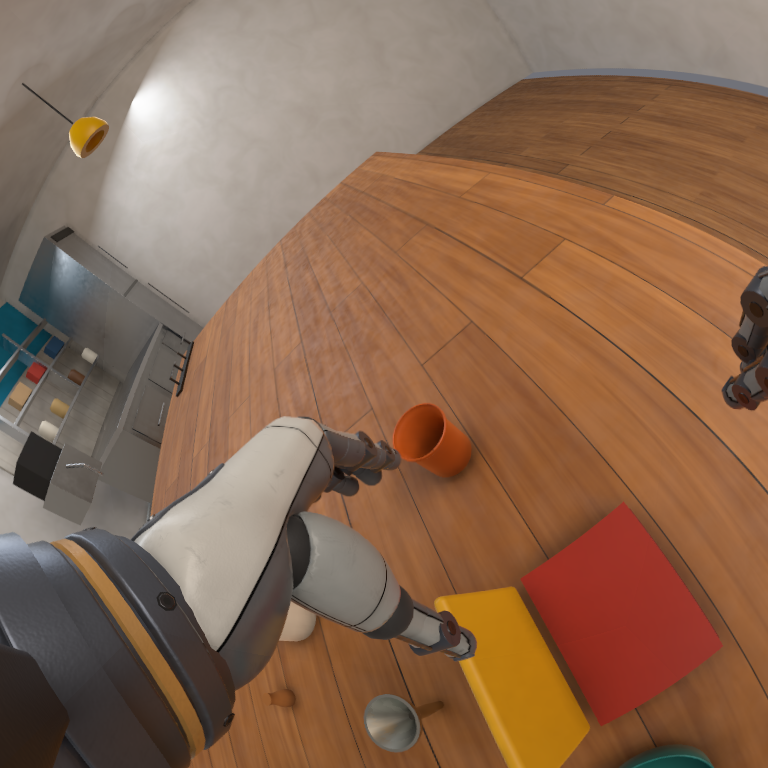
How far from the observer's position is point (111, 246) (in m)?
3.25

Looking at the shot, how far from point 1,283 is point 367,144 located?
5.33 metres

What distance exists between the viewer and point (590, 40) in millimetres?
2120

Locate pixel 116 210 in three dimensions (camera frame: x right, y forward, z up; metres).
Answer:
(-3.155, 3.036, 2.046)

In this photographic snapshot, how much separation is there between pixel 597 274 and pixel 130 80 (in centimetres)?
474.6

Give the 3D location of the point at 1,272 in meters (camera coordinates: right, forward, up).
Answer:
(-5.019, 2.569, 1.463)

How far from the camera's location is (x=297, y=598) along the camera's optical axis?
86 millimetres

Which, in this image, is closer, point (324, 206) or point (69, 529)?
point (324, 206)

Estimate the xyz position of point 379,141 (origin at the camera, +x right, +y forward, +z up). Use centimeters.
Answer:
(-5.4, 361.5, 291.2)

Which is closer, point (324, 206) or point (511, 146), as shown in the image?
point (324, 206)

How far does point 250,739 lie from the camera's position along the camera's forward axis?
1.420ft

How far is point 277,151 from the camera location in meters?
3.35

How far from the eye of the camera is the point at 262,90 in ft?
9.32

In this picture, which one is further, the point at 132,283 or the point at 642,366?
the point at 132,283

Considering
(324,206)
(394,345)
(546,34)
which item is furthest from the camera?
(546,34)

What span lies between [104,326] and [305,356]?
3.93m

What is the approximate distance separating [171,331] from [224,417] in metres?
3.27

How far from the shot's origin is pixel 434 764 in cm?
27.6

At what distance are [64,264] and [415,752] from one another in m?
4.73

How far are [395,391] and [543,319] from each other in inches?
12.19

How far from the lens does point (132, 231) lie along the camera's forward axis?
10.725 ft

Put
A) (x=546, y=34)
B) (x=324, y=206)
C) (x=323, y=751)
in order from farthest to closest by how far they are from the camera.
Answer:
(x=546, y=34) > (x=324, y=206) > (x=323, y=751)

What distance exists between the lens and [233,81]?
2.66 metres
